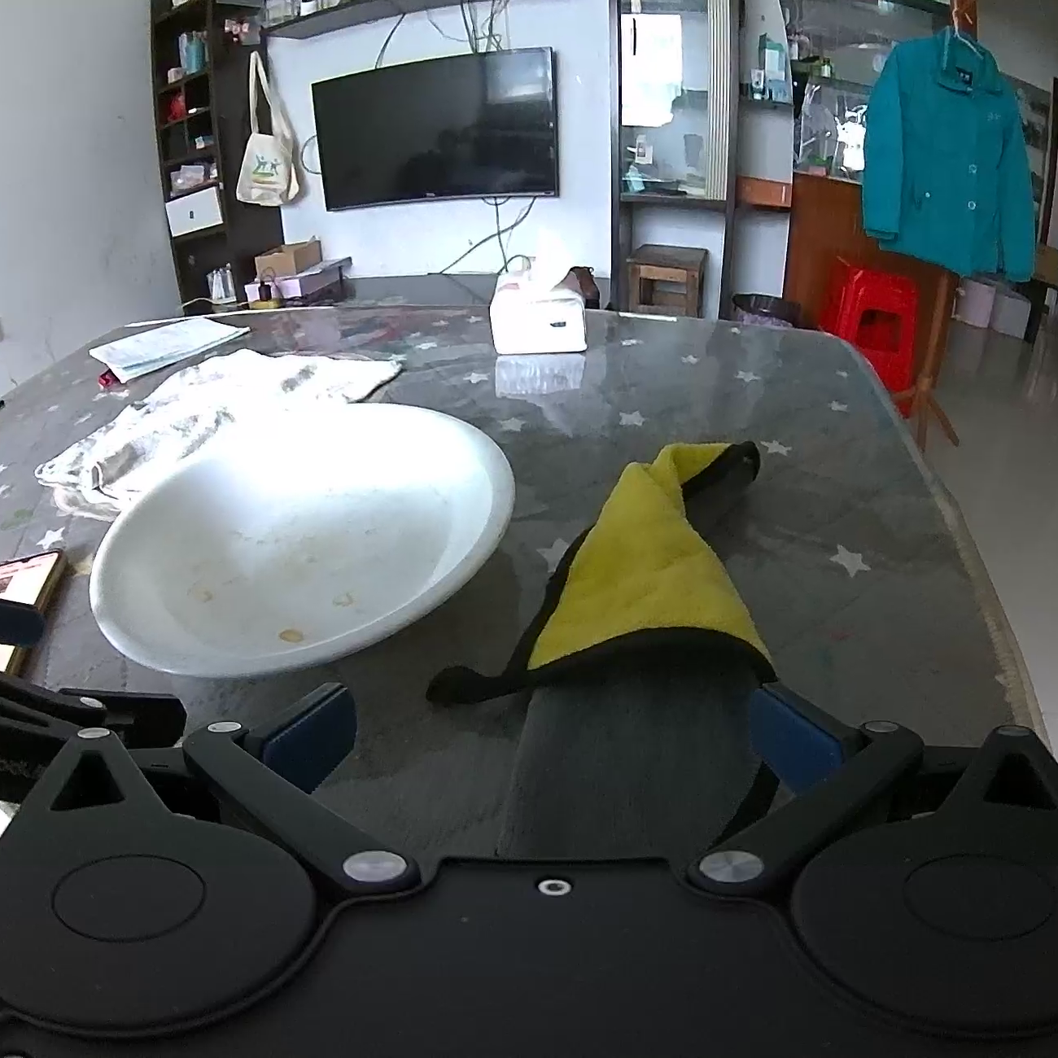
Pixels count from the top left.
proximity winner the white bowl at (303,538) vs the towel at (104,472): the white bowl
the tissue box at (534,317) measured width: 8.8 cm
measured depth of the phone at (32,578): 28.5 cm
